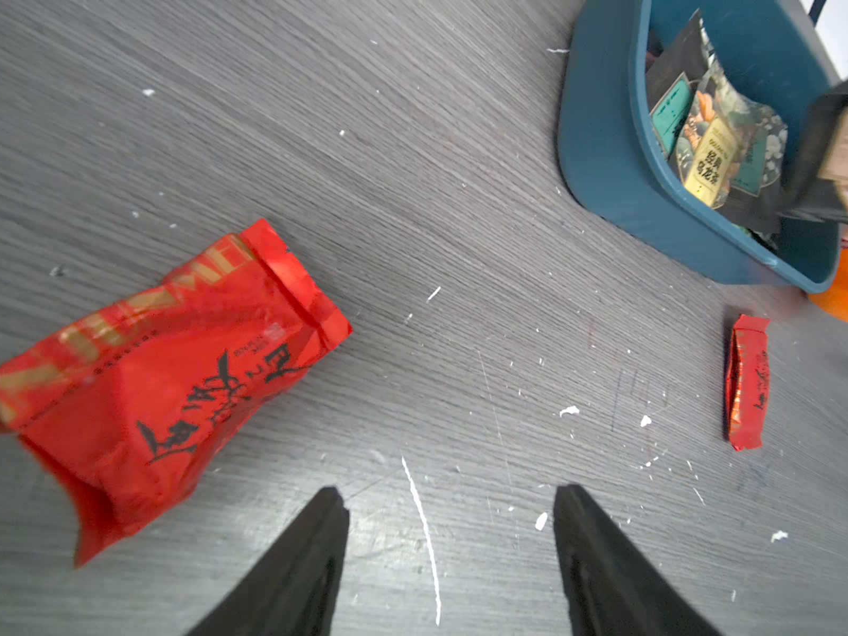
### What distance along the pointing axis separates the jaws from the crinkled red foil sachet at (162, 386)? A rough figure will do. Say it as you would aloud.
One inch

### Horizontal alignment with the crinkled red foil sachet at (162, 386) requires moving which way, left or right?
Left

